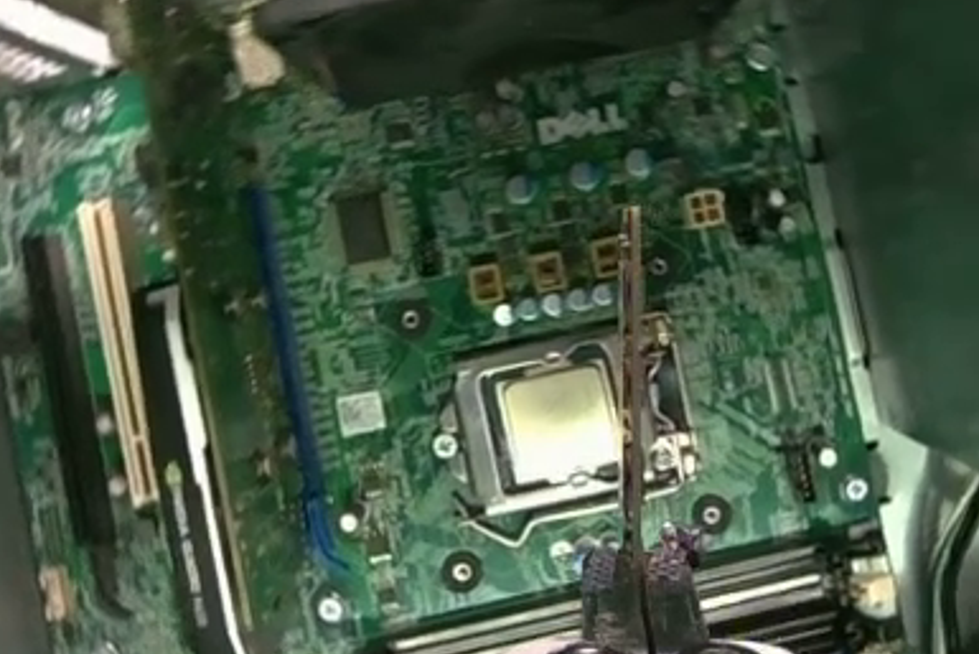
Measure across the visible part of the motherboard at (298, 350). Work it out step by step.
Real size ≈ 24.5 cm
Edges: (7, 407), (824, 249)
Size in the image = √((824 − 7)² + (407 − 249)²) = 832 px
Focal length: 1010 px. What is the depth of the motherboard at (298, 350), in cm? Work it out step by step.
Distance = focal length × real size / size in the image = 1010 × 24.5 / 832 = 29.7 cm
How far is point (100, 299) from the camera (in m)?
0.287
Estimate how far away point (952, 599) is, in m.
0.297
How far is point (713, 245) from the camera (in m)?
0.303
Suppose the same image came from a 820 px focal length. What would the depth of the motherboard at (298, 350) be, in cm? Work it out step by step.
Distance = focal length × real size / size in the image = 820 × 24.5 / 832 = 24.1 cm
